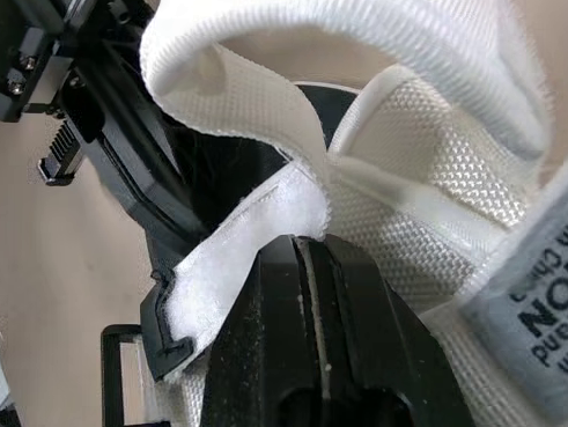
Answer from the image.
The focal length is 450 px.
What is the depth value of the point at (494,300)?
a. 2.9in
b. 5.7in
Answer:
a
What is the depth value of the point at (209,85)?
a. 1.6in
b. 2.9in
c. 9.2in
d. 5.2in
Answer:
b
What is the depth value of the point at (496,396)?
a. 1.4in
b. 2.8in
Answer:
b
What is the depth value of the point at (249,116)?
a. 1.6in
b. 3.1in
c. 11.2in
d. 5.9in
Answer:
b
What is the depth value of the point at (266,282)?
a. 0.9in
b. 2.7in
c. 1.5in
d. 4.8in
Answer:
b
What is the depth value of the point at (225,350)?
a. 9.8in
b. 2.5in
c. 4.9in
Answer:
b
